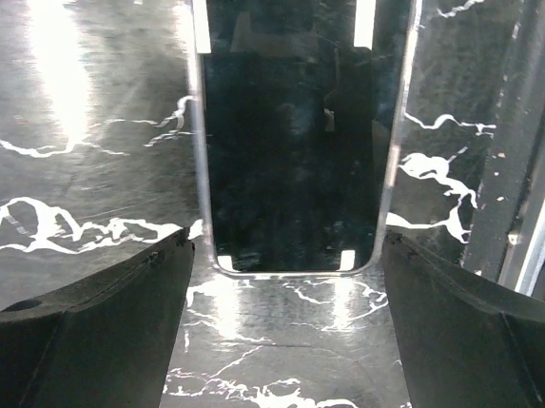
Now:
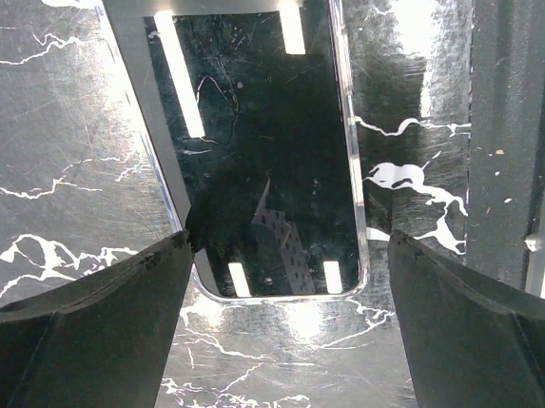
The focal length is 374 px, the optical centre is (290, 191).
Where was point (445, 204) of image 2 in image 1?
[460, 195]
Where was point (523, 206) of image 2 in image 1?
[511, 205]
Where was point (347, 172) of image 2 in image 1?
[385, 158]
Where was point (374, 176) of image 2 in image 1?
[405, 165]
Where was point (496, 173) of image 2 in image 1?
[496, 173]
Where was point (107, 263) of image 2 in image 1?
[115, 236]
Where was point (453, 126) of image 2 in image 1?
[480, 126]
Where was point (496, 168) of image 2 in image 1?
[497, 169]
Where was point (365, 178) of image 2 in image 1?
[397, 165]
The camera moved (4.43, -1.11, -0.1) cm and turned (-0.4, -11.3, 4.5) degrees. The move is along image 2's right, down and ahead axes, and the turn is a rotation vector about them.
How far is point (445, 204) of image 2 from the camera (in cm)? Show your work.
In image 1: (460, 195)
Lens distortion: small
With the camera's turn undone = (460, 195) rotated by (0.4, 11.3, -4.5) degrees = (559, 175)
Shift in x = 559 − 445 = 114 px
Pixels from centre = 559 − 290 = 269 px
Depth = (focal length × move right − pixels from centre × move ahead) ÷ shift = (374 × 4.43 − 269 × (-0.1)) ÷ 114 = (1656.82 − (-26.9)) ÷ 114 = 1683.72 ÷ 114 = 14.8 cm
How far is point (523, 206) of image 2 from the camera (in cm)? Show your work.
In image 1: (511, 205)
Lens distortion: small
With the camera's turn undone = (511, 205) rotated by (0.4, 11.3, -4.5) degrees = (626, 181)
Shift in x = 626 − 523 = 103 px
Pixels from centre = 626 − 290 = 336 px
Depth = (focal length × move right − pixels from centre × move ahead) ÷ shift = (374 × 4.43 − 336 × (-0.1)) ÷ 103 = (1656.82 − (-33.6)) ÷ 103 = 1690.42 ÷ 103 = 16.4 cm
